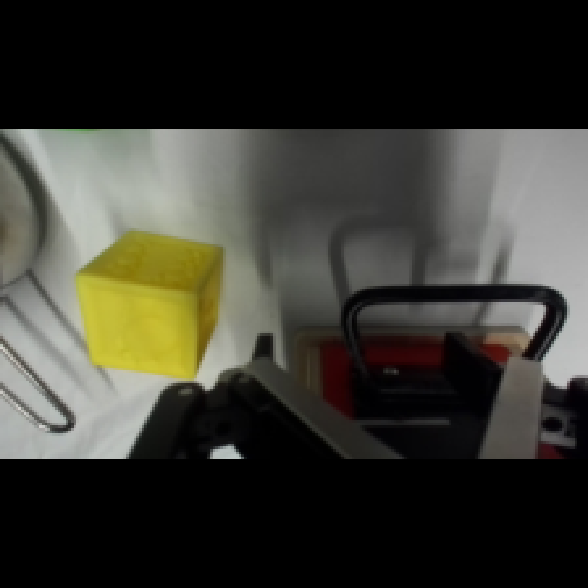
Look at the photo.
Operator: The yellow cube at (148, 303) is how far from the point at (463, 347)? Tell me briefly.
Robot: Around 14.0 cm.
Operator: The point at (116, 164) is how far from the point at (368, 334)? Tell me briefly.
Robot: Around 18.1 cm.
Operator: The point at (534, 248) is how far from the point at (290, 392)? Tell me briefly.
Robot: Around 17.9 cm.
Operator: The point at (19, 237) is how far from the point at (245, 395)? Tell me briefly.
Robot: Around 14.9 cm.
